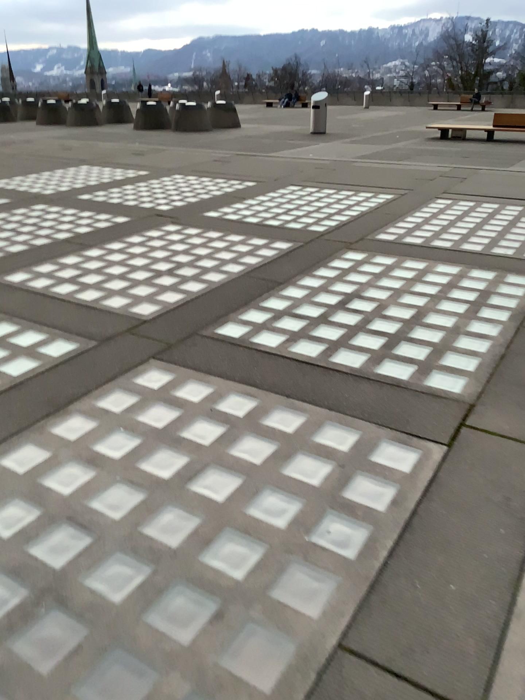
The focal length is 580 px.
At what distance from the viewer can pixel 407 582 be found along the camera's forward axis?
71.9 inches

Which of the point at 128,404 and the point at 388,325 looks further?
the point at 388,325

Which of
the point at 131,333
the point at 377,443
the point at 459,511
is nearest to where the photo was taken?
the point at 459,511

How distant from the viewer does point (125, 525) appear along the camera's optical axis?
207 cm

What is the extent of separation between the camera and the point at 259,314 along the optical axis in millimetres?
3869

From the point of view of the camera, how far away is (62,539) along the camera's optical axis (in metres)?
2.02

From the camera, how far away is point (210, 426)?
8.71 ft

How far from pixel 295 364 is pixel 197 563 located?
4.91 feet

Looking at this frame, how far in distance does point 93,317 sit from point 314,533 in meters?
2.38

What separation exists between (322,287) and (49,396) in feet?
7.15

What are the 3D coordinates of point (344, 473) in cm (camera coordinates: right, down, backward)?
(34, 53, -235)

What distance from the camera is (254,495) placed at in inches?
87.3

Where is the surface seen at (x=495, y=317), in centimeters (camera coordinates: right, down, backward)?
(151, -16, -375)

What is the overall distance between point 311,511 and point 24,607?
0.99 metres

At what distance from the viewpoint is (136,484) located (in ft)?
7.50

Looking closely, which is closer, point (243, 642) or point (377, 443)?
point (243, 642)

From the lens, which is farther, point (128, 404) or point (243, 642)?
point (128, 404)

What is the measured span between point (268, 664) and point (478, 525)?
924 millimetres

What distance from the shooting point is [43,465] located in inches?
94.7

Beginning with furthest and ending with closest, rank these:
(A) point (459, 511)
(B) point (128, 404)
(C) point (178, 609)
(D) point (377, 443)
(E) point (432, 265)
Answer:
(E) point (432, 265) > (B) point (128, 404) > (D) point (377, 443) > (A) point (459, 511) > (C) point (178, 609)

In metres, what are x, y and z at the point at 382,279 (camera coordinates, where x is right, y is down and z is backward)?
(0.93, -0.49, -4.45)

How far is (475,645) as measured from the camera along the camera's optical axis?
63.5 inches

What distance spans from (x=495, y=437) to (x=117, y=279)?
304cm
